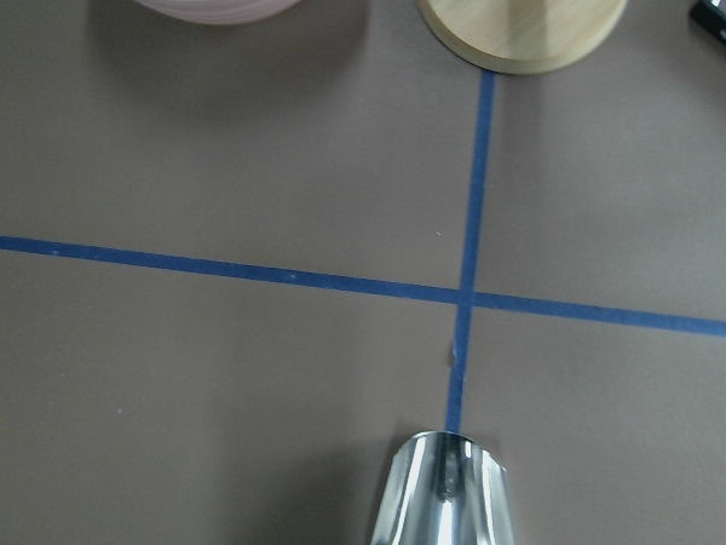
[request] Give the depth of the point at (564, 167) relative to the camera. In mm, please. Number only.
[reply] 393
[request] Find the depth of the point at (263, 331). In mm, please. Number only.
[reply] 397
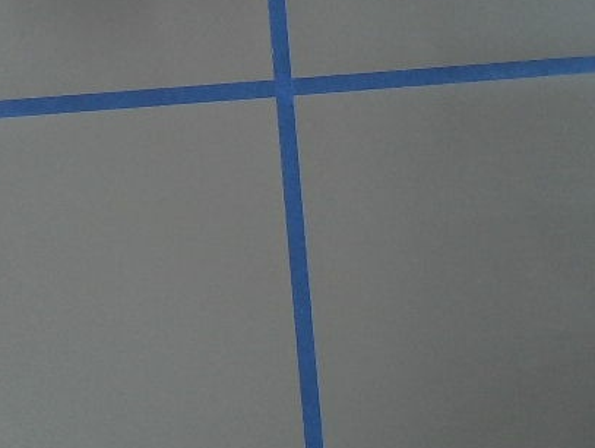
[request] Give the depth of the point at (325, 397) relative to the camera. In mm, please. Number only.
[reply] 390
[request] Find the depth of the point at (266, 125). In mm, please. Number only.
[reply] 385
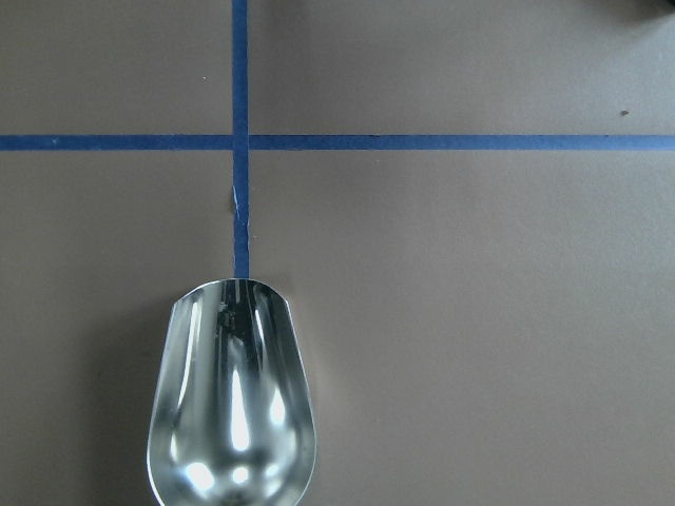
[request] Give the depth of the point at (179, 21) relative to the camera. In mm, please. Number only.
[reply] 315
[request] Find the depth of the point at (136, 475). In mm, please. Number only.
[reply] 320
